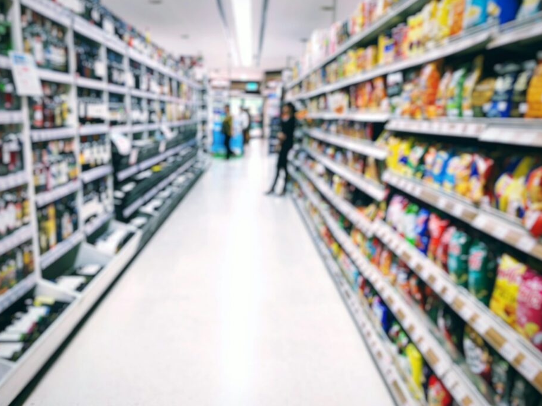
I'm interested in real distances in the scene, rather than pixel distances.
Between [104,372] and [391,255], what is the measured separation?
1.85m

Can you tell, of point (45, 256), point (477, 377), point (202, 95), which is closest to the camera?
point (477, 377)

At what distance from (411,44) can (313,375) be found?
196 cm

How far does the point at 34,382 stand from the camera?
7.00 feet

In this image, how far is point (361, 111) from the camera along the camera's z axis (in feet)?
10.3

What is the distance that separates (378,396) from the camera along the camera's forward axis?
2145mm

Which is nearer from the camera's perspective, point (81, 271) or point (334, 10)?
point (81, 271)

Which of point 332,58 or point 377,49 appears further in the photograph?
point 332,58

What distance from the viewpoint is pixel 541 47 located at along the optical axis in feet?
5.11

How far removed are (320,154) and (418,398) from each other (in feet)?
12.2

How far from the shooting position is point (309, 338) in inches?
106

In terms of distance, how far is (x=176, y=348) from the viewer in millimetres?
2514

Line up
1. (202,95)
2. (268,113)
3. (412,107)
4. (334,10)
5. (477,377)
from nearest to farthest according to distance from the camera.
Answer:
(477,377)
(412,107)
(334,10)
(202,95)
(268,113)

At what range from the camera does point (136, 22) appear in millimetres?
9968

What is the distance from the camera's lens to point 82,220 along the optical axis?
10.9 feet

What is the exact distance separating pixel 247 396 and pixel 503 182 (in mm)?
1614

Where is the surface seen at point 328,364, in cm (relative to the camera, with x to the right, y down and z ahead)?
(35, 98, 242)

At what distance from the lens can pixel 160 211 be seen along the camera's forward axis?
16.6ft

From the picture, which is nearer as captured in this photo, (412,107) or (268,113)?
(412,107)

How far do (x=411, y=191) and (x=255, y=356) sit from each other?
137 cm

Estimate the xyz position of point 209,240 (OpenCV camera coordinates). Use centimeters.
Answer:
(-74, 45, 473)

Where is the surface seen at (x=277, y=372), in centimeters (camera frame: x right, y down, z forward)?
(4, 99, 232)

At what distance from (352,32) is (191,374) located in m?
2.99
